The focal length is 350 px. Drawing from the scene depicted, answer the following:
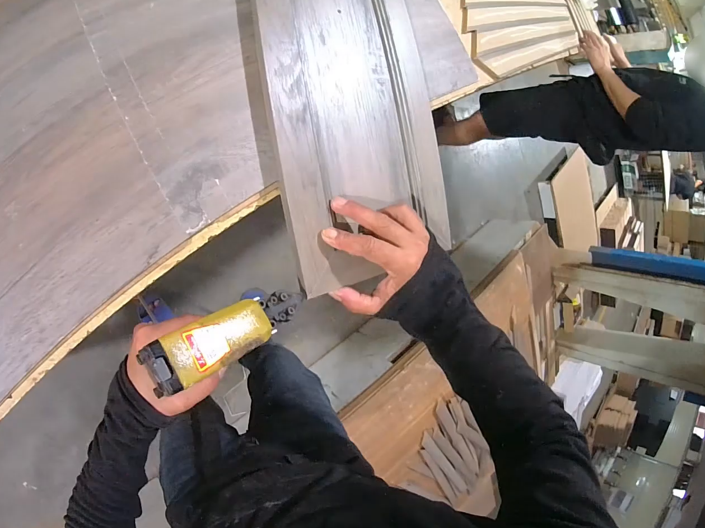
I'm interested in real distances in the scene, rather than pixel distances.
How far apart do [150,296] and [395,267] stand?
90.7 centimetres

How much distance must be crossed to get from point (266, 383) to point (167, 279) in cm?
54.8

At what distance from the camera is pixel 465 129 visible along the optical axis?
1110 mm

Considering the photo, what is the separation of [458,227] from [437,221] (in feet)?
4.703

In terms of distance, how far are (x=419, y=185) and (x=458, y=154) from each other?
142.9cm

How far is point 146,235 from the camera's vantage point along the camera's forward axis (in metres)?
0.245

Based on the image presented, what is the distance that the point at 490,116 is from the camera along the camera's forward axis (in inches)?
39.65

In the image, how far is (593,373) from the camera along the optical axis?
8.839 ft

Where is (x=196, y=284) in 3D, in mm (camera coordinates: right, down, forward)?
(-479, 60, 983)

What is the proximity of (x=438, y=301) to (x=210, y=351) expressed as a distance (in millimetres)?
222

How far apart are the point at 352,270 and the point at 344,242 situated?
3.3cm

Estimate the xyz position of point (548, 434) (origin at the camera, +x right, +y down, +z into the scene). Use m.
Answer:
(0.193, 0.166, 0.268)

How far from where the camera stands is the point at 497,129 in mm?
1022

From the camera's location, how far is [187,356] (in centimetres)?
20.6

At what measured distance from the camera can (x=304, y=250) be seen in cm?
30.6

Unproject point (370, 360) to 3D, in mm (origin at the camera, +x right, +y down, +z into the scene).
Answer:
(64, 343, 1202)

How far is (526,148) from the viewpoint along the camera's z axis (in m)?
1.985

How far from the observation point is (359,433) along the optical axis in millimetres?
1029
